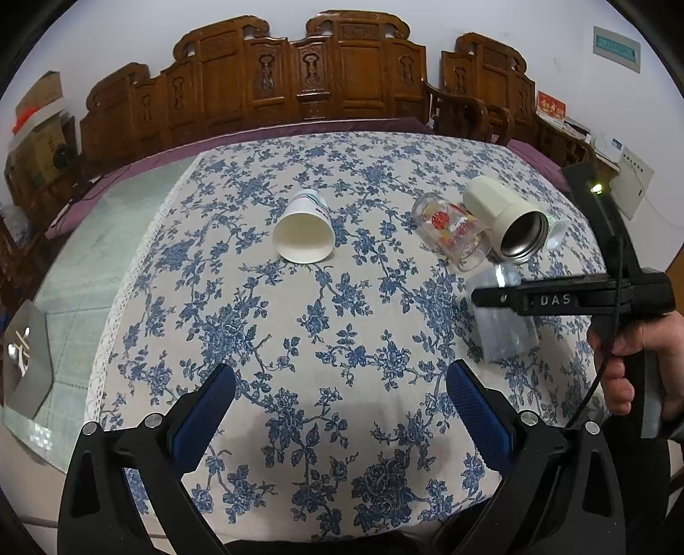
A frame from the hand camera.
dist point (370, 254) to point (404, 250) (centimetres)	4.6
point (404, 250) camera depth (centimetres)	33.1
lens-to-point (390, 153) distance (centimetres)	54.3
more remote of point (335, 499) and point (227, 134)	point (227, 134)
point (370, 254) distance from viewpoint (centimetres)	32.5
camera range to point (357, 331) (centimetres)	25.7
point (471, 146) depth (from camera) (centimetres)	64.2
